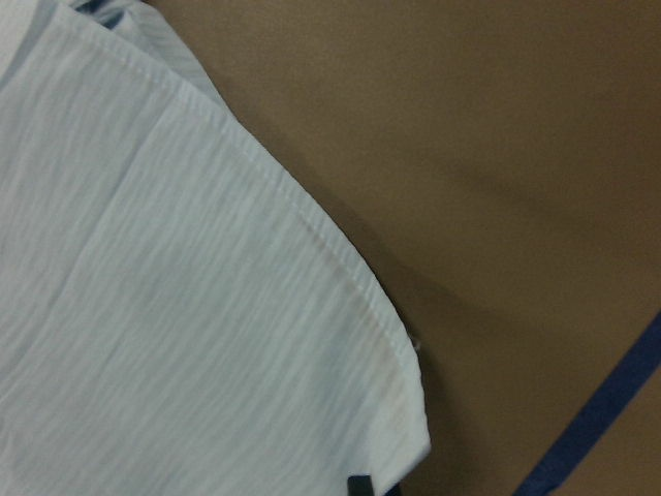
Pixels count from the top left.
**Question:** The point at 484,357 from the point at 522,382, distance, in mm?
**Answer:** ~14 millimeters

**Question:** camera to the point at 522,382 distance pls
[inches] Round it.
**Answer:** ~6 inches

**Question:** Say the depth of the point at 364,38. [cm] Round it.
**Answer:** ~17 centimeters

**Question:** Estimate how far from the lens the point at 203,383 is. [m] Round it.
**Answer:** ~0.18 meters

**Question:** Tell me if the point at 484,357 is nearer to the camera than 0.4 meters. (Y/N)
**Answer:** Y

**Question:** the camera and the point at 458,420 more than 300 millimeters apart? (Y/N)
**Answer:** N

